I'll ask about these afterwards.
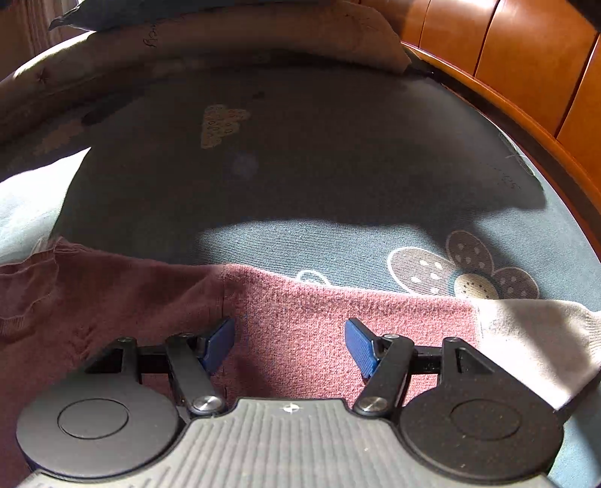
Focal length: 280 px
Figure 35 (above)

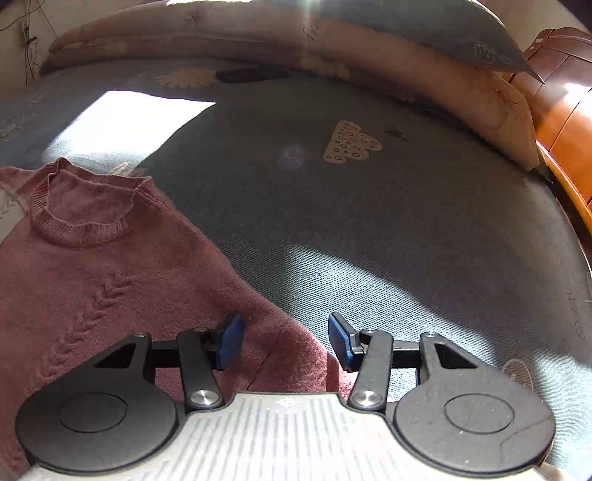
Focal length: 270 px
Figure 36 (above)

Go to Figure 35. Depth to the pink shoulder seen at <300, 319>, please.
183 mm
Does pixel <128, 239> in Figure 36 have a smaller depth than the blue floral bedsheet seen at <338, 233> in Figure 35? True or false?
true
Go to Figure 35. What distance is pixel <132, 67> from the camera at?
469 mm
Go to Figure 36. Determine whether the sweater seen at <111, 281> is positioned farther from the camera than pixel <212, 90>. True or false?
false
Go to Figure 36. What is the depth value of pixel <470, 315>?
201 mm
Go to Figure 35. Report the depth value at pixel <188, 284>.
193 mm
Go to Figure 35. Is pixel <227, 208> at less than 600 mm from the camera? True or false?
true
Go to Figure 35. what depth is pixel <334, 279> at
206 mm
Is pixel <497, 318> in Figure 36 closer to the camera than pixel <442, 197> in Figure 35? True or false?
true
